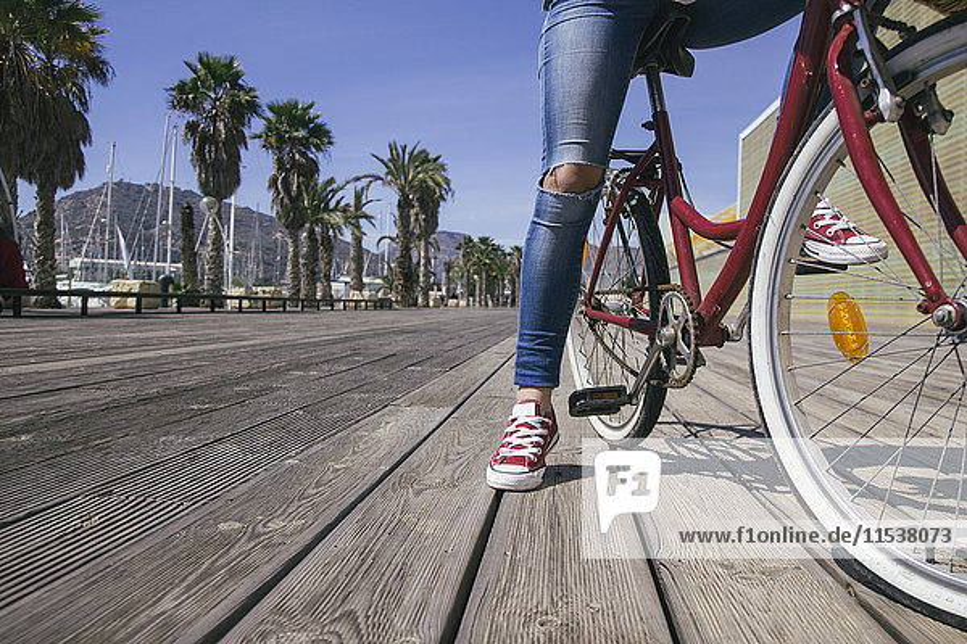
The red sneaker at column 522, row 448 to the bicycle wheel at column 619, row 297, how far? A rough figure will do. 0.7 m.
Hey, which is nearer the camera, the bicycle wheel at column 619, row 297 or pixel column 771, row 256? Pixel column 771, row 256.
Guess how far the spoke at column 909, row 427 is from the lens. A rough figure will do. 1.0 m.
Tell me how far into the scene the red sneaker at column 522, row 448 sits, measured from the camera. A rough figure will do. 1.4 m.
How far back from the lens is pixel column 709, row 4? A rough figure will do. 1.5 m.
